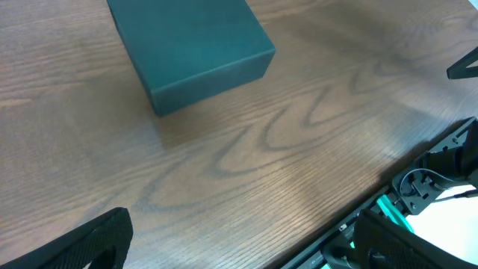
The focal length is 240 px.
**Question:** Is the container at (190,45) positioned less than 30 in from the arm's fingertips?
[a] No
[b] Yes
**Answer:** b

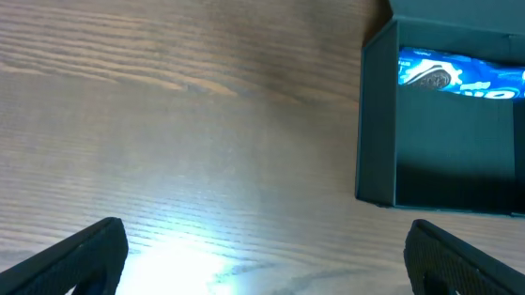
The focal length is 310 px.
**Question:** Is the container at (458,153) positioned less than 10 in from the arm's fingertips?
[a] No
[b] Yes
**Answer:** a

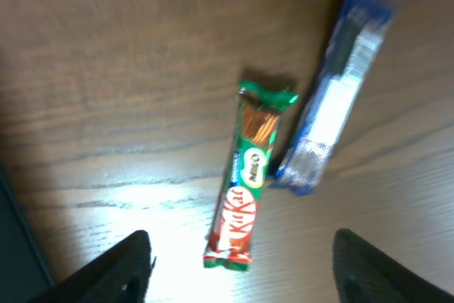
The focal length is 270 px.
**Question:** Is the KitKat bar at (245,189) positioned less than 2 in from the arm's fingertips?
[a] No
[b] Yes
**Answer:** a

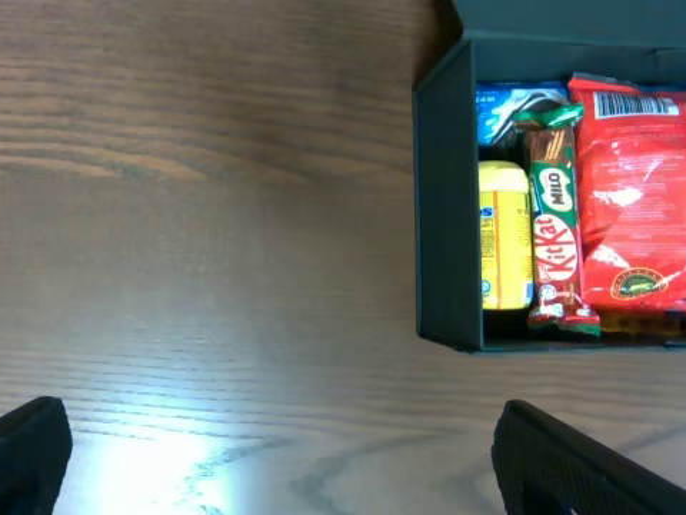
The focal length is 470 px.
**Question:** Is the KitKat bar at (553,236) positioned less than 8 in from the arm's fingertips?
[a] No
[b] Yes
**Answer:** a

